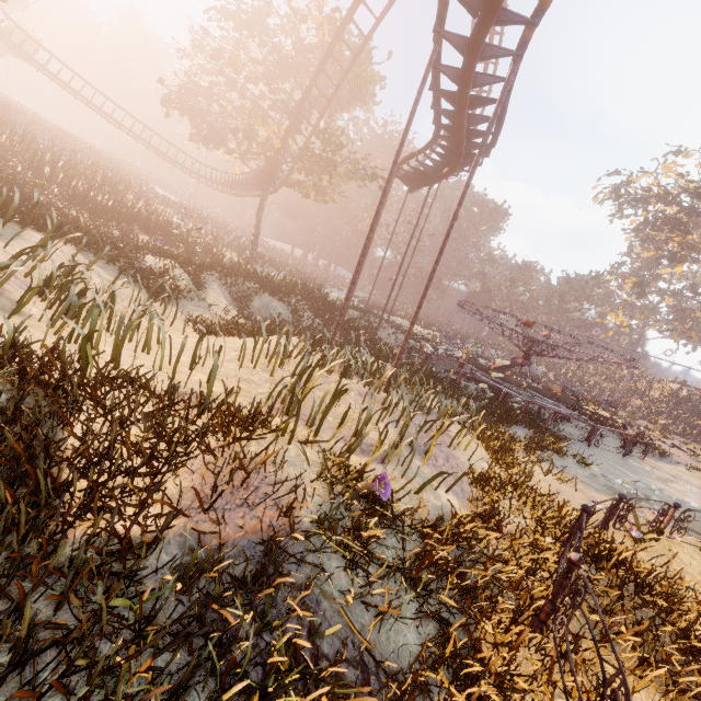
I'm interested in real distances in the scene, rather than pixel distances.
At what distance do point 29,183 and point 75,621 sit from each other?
18416mm

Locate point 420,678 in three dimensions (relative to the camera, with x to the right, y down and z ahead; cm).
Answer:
(65, 305, 326)

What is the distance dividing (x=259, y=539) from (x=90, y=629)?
1.36 meters

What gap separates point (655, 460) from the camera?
17.1 m

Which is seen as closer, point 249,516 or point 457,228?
point 249,516

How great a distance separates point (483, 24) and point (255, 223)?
82.3 ft

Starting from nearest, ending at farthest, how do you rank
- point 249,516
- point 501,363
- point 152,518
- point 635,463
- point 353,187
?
point 152,518
point 249,516
point 501,363
point 635,463
point 353,187

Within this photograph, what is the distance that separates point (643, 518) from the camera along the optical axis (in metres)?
9.02

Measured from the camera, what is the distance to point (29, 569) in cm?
247

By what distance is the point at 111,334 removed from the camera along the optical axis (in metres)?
7.65

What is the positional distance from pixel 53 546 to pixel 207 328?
9621 millimetres

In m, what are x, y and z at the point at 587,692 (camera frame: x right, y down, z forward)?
(2.65, 3.83, 3.92)

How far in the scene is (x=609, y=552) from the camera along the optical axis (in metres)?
6.34

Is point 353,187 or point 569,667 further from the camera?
point 353,187

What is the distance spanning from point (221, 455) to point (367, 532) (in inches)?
73.4

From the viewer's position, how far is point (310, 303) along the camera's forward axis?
2056 cm

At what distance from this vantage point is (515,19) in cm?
756

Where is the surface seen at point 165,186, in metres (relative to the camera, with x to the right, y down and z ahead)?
(-28.76, -25.52, 54.62)

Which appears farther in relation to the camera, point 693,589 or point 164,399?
point 693,589

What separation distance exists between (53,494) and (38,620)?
0.95m

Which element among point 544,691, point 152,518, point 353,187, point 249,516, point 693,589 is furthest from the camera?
point 353,187

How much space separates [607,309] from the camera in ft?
202

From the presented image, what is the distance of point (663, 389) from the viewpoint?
4041 cm
